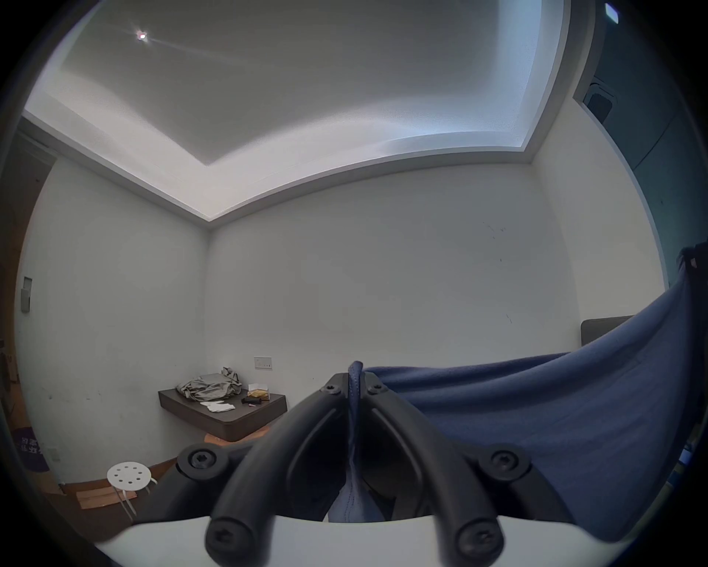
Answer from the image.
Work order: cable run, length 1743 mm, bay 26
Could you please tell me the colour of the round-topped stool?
White
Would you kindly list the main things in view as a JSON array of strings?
["black gripper", "blue fabric", "dark wall-mounted shelf", "crumpled grey cloth", "white stool", "wall socket plate", "ceiling light"]
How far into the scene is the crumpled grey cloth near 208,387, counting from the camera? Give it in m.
1.19 m from the camera.
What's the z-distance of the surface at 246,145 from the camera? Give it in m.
Roughly 1.33 m from the viewpoint.
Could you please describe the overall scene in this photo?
This is a wide-angle view of a room with plain pale walls and a recessed ceiling lit around its edges. A black gripper in the foreground is holding a large piece of blue fabric that stretches off to the right. To the left are a dark wall-mounted shelf with some items on it and a small white stool on the floor.
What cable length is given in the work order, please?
1743 mm
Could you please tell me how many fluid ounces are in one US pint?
There are 16 US fluid ounces in one US pint.
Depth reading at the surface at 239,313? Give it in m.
Approximately 1.63 m.
